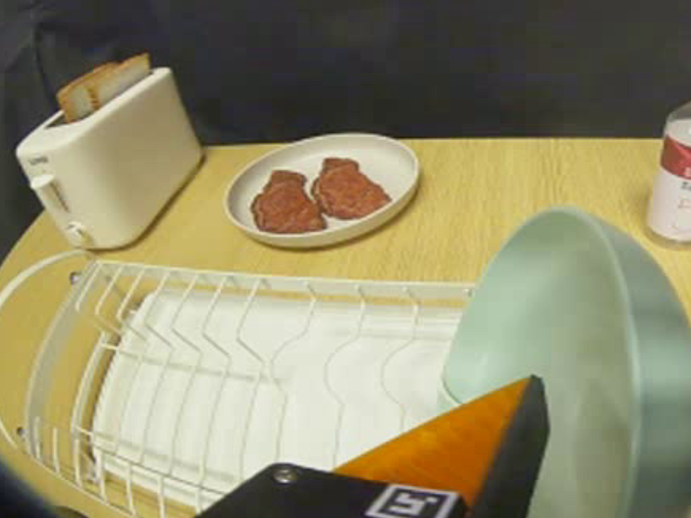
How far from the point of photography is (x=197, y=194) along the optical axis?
0.57 meters

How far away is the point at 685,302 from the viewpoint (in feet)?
1.03

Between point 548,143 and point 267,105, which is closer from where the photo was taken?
point 548,143

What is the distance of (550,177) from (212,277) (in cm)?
33.9

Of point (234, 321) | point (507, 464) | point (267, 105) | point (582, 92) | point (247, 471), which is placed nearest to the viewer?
point (507, 464)

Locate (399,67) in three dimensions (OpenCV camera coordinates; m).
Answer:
(0.047, -0.243, 0.557)

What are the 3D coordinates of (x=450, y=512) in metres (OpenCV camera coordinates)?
(0.012, 0.050, 0.080)

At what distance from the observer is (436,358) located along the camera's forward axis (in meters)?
0.34

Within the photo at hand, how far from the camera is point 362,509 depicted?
8.4 cm

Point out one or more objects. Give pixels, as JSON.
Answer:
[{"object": "plate", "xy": [579, 378]}]

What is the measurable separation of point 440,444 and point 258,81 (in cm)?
61.5

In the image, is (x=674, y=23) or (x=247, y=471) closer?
(x=247, y=471)

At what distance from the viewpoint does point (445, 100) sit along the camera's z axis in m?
0.57

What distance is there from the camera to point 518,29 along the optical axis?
0.48 metres

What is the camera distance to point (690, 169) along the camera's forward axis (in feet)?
0.97

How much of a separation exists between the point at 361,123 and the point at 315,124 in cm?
6.4

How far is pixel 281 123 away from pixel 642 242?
478 mm

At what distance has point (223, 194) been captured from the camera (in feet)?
1.83
